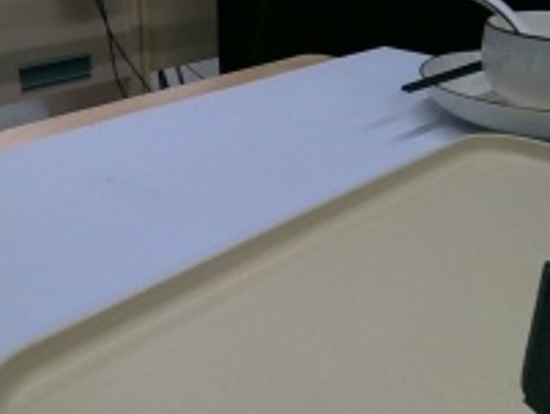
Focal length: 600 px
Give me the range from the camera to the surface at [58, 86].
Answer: 144.3 centimetres
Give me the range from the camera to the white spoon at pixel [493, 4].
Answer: 48.8 centimetres
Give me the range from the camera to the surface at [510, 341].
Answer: 24.5 centimetres
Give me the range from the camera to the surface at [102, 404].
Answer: 19.7 centimetres
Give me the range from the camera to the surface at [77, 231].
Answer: 30.7 centimetres
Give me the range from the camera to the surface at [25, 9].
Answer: 131.6 centimetres
